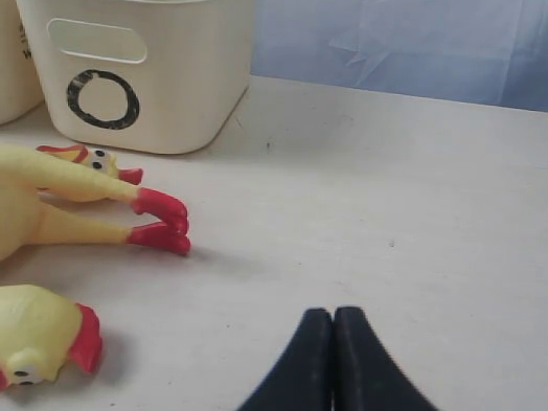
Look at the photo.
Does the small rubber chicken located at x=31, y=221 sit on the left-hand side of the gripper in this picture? yes
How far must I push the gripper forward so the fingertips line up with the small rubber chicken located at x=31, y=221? 0.229 m or so.
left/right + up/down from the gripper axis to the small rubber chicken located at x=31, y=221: Shift 0.201 m left and 0.060 m down.
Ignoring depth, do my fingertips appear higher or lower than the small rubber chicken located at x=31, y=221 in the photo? The fingertips are lower in the photo.
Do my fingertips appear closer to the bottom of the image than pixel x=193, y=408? No.
